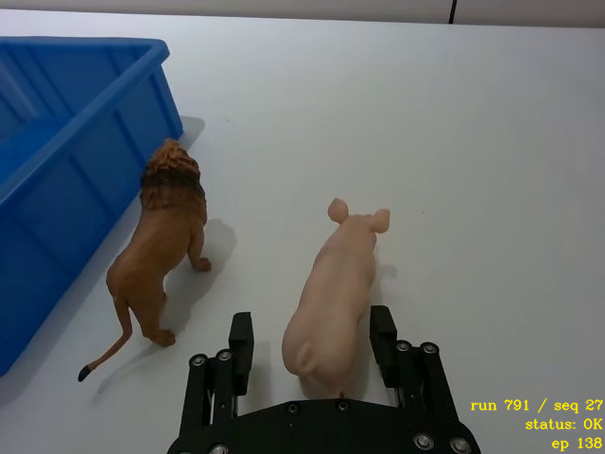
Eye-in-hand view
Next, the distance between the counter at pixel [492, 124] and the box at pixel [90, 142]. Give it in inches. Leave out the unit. 11.3
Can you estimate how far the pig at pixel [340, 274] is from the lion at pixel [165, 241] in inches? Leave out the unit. 3.4
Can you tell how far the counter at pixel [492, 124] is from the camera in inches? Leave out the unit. 11.5
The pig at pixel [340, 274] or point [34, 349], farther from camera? point [34, 349]
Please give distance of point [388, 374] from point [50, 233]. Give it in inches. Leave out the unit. 7.4
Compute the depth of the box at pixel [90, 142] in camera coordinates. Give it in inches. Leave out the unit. 8.6
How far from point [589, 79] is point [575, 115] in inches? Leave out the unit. 2.3
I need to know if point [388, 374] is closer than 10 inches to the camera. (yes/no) Yes.
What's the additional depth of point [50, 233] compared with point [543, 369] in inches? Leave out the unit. 1.2
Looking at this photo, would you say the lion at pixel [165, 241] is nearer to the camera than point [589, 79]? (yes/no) Yes.
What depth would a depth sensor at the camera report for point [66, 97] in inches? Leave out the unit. 12.9
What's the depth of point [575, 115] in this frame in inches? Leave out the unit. 11.4
